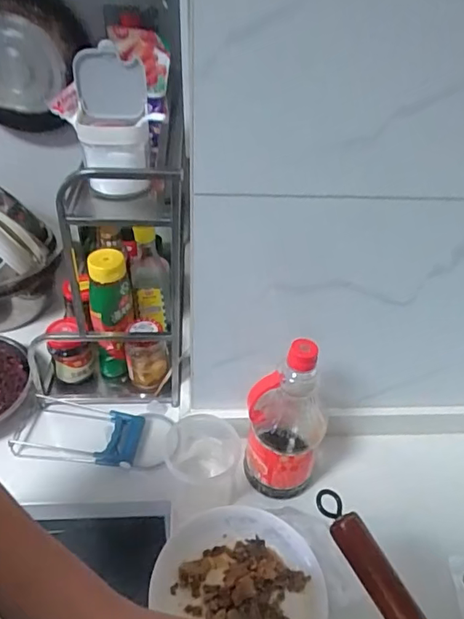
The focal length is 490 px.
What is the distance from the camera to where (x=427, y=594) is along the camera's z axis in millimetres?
616

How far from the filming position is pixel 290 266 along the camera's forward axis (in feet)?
1.890

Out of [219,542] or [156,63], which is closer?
[219,542]

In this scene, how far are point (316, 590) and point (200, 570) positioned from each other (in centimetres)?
14.2

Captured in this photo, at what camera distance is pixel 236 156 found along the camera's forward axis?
522mm

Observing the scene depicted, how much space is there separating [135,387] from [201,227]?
1.213 feet

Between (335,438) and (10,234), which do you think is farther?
(10,234)

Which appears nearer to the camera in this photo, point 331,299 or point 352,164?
point 352,164

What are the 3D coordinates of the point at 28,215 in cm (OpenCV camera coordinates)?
(-36.3, -16.7, 86.2)

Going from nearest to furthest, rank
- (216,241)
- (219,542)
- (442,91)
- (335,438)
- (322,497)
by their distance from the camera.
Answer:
(442,91) < (322,497) < (216,241) < (219,542) < (335,438)

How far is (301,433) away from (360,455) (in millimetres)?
95

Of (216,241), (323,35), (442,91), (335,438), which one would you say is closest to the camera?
(323,35)

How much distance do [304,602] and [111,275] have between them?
1.627 feet

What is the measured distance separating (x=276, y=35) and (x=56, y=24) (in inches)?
25.65

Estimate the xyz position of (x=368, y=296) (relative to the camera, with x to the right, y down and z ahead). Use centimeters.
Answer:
(16.9, -1.6, 59.7)

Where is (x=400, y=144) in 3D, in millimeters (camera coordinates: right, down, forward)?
(166, -162, 476)

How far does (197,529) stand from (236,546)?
0.181ft

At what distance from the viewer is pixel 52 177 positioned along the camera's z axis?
3.178 feet

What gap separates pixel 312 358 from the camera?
0.545 m

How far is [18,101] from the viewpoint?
847 millimetres

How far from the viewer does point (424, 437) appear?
77.1 cm

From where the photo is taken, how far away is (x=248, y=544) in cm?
63.0

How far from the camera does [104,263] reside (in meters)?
0.706
